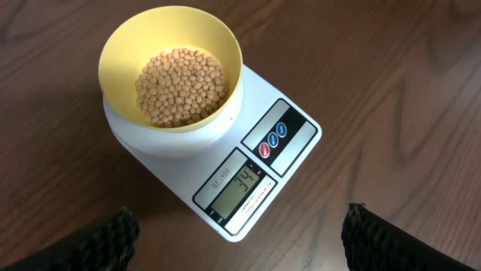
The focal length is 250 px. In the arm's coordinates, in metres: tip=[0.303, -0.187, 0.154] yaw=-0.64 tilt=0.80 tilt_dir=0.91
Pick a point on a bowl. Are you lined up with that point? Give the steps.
Bowl: pixel (120, 45)
Going straight down, the gripper lands at: (237, 223)
Gap right in the image ~ -0.108 m
Gap up in the image ~ 0.148 m
Image right, in the arm's axes = (cos(yaw), sin(yaw)) = (cos(-0.64), sin(-0.64)) = (0.802, -0.597)
Image up, in the arm's axes = (-sin(yaw), cos(yaw)) = (0.597, 0.802)
Move = gap right * image right + gap up * image up = -0.108 * (0.802, -0.597) + 0.148 * (0.597, 0.802) = (0.002, 0.183) m
Goal = tip + move = (0.303, -0.187) + (0.002, 0.183) = (0.305, -0.004) m
Distance to move = sqrt(0.002**2 + 0.183**2) = 0.183 m
Lined up (within 0.02 m)? 0.183 >= 0.02, so no
